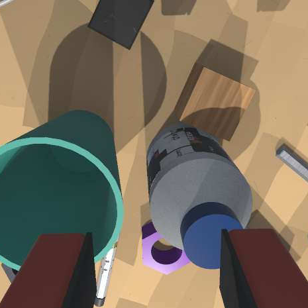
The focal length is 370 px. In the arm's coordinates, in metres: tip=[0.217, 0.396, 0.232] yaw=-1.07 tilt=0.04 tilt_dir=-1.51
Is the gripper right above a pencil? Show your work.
Pencil: at (104, 276)
Spot straight below the gripper: (144, 118)
Offset right in the image ≈ -0.037 m
Offset up in the image ≈ -0.132 m
Image right, in the arm's axes = (cos(yaw), sin(yaw)) = (cos(-1.07), sin(-1.07)) = (0.480, -0.877)
Image up, in the arm's axes = (-sin(yaw), cos(yaw)) = (0.877, 0.480)
Move = offset right × image right + offset up × image up = -0.037 × (0.480, -0.877) + (-0.132) × (0.877, 0.480) = (-0.134, -0.031) m
Target = tip + move = (0.217, 0.396) + (-0.134, -0.031) = (0.083, 0.365) m
Distance to move = √((-0.134)² + (-0.031)²) = 0.138 m
Lined up (within 0.02 m)? 0.138 ≥ 0.02, so no
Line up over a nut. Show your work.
Nut: at (160, 256)
Spot straight below the gripper: (144, 118)
Offset right in the image ≈ 0.010 m
Offset up in the image ≈ -0.115 m
Image right, in the arm's axes = (cos(yaw), sin(yaw)) = (cos(-1.07), sin(-1.07)) = (0.480, -0.877)
Image up, in the arm's axes = (-sin(yaw), cos(yaw)) = (0.877, 0.480)
Move = offset right × image right + offset up × image up = 0.010 × (0.480, -0.877) + (-0.115) × (0.877, 0.480) = (-0.096, -0.064) m
Target = tip + move = (0.217, 0.396) + (-0.096, -0.064) = (0.121, 0.332) m
Distance to move = √((-0.096)² + (-0.064)²) = 0.115 m
Lined up before the move (within 0.02 m)? 0.115 ≥ 0.02, so no
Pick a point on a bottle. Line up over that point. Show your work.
Bottle: at (195, 192)
Spot straight below the gripper: (144, 118)
Offset right in the image ≈ 0.024 m
Offset up in the image ≈ -0.017 m
Image right, in the arm's axes = (cos(yaw), sin(yaw)) = (cos(-1.07), sin(-1.07)) = (0.480, -0.877)
Image up, in the arm's axes = (-sin(yaw), cos(yaw)) = (0.877, 0.480)
Move = offset right × image right + offset up × image up = 0.024 × (0.480, -0.877) + (-0.017) × (0.877, 0.480) = (-0.003, -0.029) m
Target = tip + move = (0.217, 0.396) + (-0.003, -0.029) = (0.214, 0.367) m
Distance to move = √((-0.003)² + (-0.029)²) = 0.029 m
Lined up before the move (within 0.02 m)? 0.029 ≥ 0.02, so no
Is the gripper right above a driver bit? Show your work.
Driver bit: at (297, 165)
Spot straight below the gripper: (144, 118)
Offset right in the image ≈ 0.119 m
Offset up in the image ≈ -0.039 m
Image right, in the arm's axes = (cos(yaw), sin(yaw)) = (cos(-1.07), sin(-1.07)) = (0.480, -0.877)
Image up, in the arm's axes = (-sin(yaw), cos(yaw)) = (0.877, 0.480)
Move = offset right × image right + offset up × image up = 0.119 × (0.480, -0.877) + (-0.039) × (0.877, 0.480) = (0.023, -0.123) m
Target = tip + move = (0.217, 0.396) + (0.023, -0.123) = (0.240, 0.273) m
Distance to move = √(0.023² + (-0.123)²) = 0.125 m
Lined up (within 0.02 m)? 0.125 ≥ 0.02, so no
